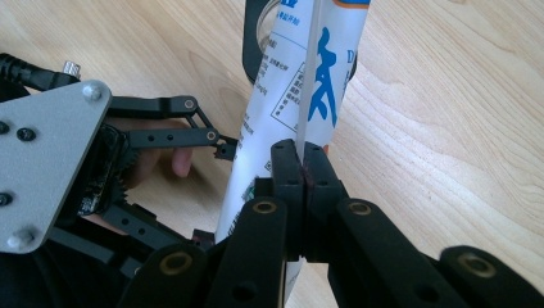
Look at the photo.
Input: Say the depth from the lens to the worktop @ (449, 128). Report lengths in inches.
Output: 10.1in
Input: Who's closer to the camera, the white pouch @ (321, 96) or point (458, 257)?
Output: point (458, 257)
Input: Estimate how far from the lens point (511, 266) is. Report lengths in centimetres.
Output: 25.2cm
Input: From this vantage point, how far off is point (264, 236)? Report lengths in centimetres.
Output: 6.2cm
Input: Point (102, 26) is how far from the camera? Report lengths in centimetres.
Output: 26.2cm
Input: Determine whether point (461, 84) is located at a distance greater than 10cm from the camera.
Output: yes
